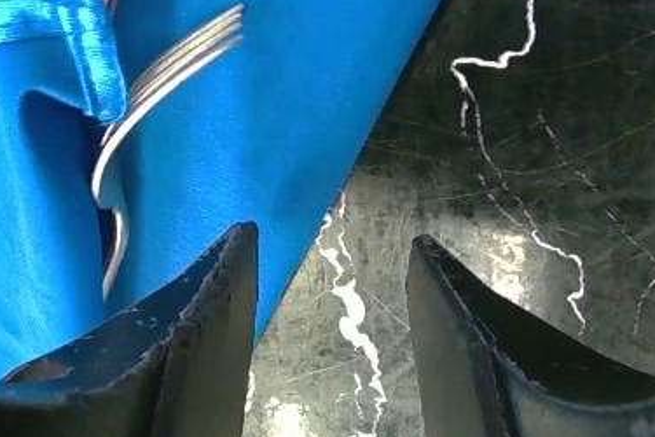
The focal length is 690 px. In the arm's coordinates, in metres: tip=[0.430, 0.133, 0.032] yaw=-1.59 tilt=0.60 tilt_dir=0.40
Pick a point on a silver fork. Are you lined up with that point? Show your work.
Silver fork: pixel (219, 35)
Going straight down, the gripper lands at: (348, 211)
Offset right in the picture ~ -0.027 m
Offset up in the picture ~ 0.043 m
Picture right, in the arm's axes = (cos(yaw), sin(yaw)) = (cos(-1.59), sin(-1.59)) = (-0.019, -1.000)
Picture up, in the arm's axes = (-sin(yaw), cos(yaw)) = (1.000, -0.019)
Move = offset right * picture right + offset up * picture up = -0.027 * (-0.019, -1.000) + 0.043 * (1.000, -0.019) = (0.044, 0.026) m
New position = tip + move = (0.430, 0.133) + (0.044, 0.026) = (0.474, 0.159) m
Length of the move = sqrt(0.044**2 + 0.026**2) = 0.051 m
Lined up (within 0.02 m)? 0.051 >= 0.02, so no
